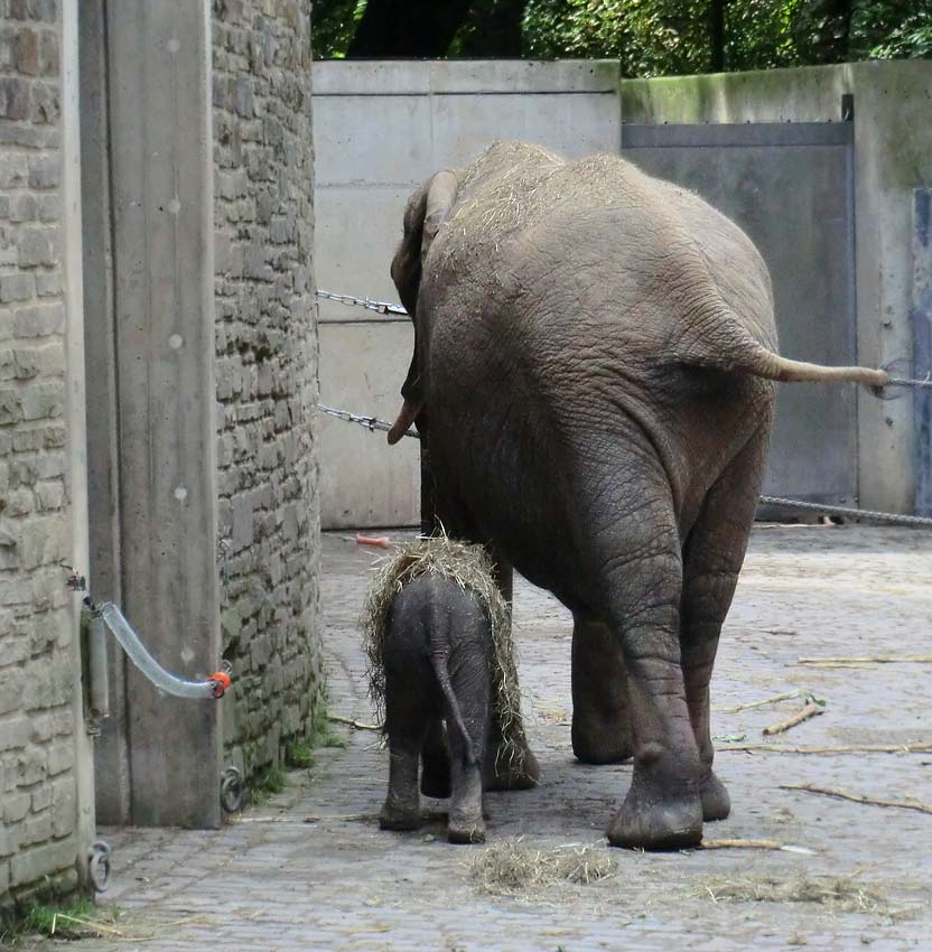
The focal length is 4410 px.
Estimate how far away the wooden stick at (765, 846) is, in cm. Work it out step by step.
Opposite edges: (701, 843), (813, 850)
True span ≈ 34.3 cm
Apparent span = √((813 − 701)² + (850 − 843)²) = 112 px
Distance = focal length × true span / apparent span = 4410 × 34.3 / 112 = 1350.6 cm
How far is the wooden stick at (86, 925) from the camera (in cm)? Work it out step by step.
Opposite edges: (50, 923), (124, 933)
True span ≈ 19.8 cm
Apparent span = √((124 − 50)² + (933 − 923)²) = 75 px
Distance = focal length × true span / apparent span = 4410 × 19.8 / 75 = 1164.2 cm
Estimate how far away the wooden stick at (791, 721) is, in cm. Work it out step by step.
Opposite edges: (762, 734), (825, 703)
True span ≈ 29.0 cm
Apparent span = √((825 − 762)² + (734 − 703)²) = 70 px
Distance = focal length × true span / apparent span = 4410 × 29.0 / 70 = 1827.0 cm
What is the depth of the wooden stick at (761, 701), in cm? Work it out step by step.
Opposite edges: (719, 713), (807, 692)
True span ≈ 39.3 cm
Apparent span = √((807 − 719)² + (713 − 692)²) = 90 px
Distance = focal length × true span / apparent span = 4410 × 39.3 / 90 = 1925.7 cm
